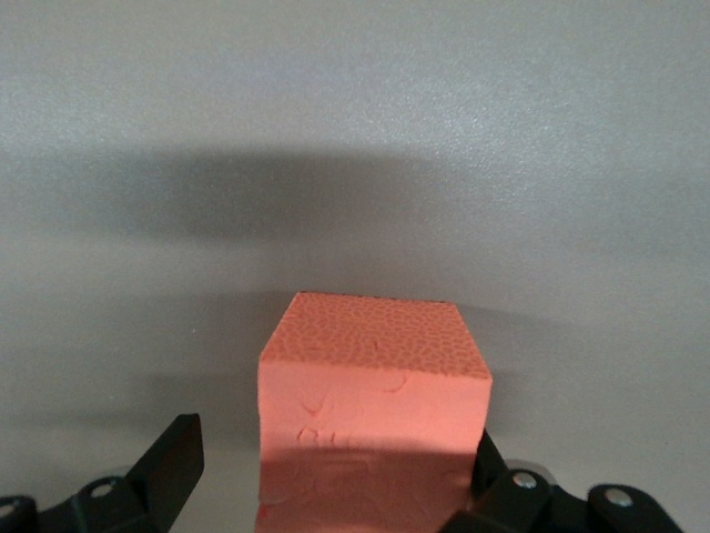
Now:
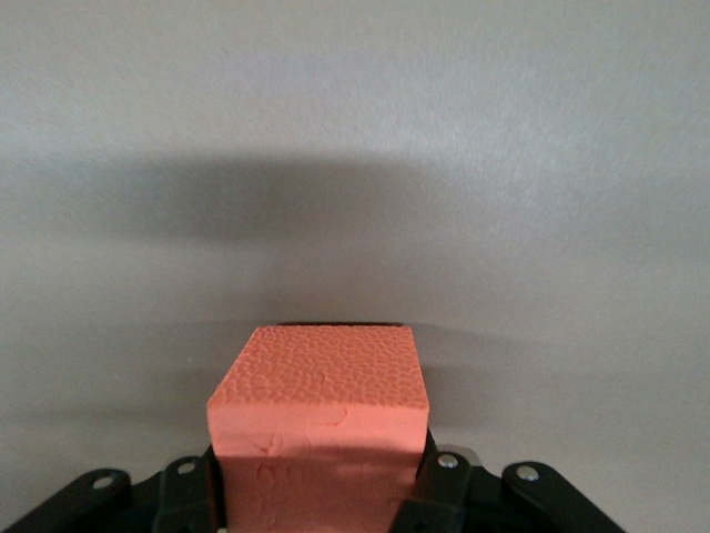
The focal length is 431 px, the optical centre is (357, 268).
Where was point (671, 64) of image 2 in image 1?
out of view
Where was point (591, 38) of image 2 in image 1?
out of view
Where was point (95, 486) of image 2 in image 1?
on the gripper
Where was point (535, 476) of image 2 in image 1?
on the gripper
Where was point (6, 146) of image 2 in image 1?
out of view
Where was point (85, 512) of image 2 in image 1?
on the gripper
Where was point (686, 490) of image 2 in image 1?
out of view
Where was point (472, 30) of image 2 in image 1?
out of view
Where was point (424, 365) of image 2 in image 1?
hidden
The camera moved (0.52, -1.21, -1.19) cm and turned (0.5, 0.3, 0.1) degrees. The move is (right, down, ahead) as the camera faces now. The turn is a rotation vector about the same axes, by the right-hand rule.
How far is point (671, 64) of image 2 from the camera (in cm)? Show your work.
In image 1: out of view, so can't triangulate
Estimated depth: about 14.4 cm
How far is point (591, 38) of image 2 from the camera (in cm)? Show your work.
In image 1: out of view, so can't triangulate
Estimated depth: about 14.4 cm
